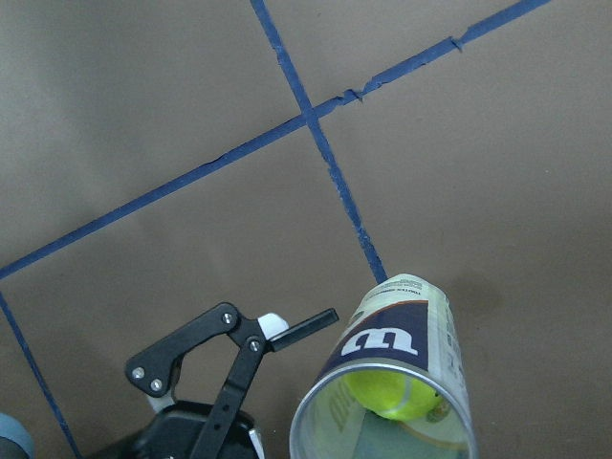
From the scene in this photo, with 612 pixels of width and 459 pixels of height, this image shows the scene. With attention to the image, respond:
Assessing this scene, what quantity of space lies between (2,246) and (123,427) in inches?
9.26

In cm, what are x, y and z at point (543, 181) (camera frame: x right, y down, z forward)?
(18.2, -3.6, 34.1)

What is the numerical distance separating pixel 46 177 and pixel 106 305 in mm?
143

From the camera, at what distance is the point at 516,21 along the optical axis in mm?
328

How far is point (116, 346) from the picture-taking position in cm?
46.0

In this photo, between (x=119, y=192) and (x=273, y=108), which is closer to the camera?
(x=273, y=108)

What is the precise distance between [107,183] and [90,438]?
0.286 metres

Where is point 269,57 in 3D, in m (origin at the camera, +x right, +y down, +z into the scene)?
(-0.032, -0.144, 0.375)

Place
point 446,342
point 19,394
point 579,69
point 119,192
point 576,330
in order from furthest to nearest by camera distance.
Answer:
1. point 19,394
2. point 119,192
3. point 576,330
4. point 579,69
5. point 446,342

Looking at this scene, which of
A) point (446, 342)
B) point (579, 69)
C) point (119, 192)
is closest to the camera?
point (446, 342)

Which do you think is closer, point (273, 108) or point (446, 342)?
point (446, 342)

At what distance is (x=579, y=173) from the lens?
1.098 feet

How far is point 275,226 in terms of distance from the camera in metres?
0.398

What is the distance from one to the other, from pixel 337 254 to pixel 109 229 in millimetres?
229

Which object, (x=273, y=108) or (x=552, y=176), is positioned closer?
(x=552, y=176)

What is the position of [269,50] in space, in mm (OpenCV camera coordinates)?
(-32, -150, 374)

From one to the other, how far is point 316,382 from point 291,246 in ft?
0.662

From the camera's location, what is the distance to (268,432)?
43.4 centimetres

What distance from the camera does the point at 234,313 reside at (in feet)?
0.738

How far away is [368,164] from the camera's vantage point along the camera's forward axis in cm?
37.0

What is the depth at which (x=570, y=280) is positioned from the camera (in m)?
0.348

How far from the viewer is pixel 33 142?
443 mm

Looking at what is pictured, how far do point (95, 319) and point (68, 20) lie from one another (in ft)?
0.965
